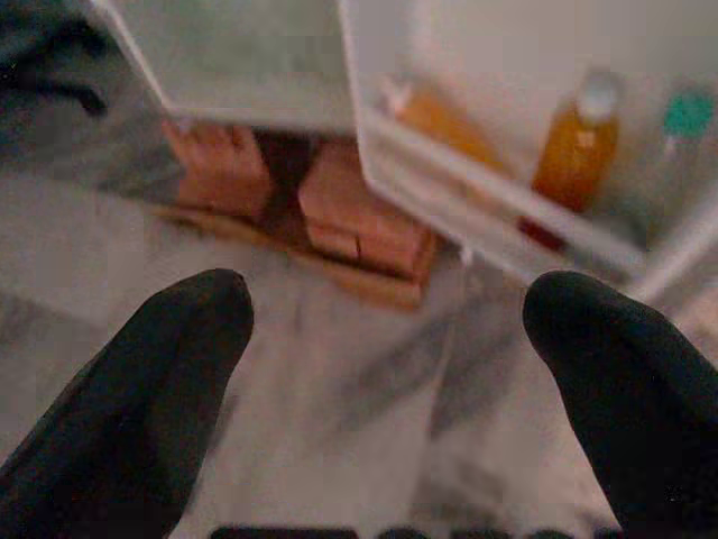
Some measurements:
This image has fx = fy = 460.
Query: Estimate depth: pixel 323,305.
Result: about 84.7cm
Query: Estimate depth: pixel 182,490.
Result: about 7.3cm
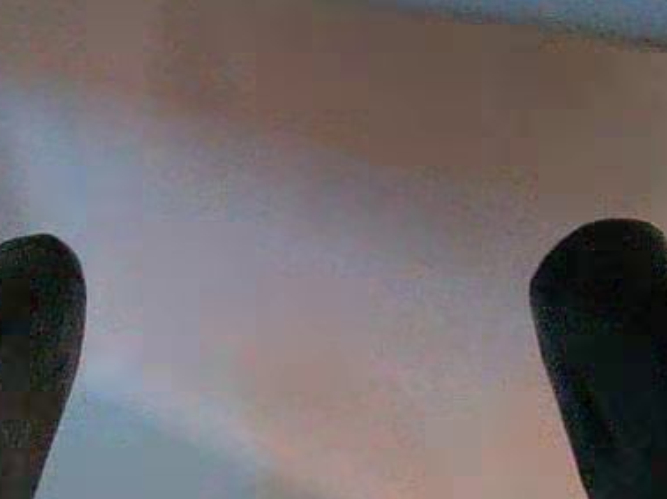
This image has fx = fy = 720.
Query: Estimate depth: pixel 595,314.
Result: about 8.8cm
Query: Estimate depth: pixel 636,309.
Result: about 8.4cm
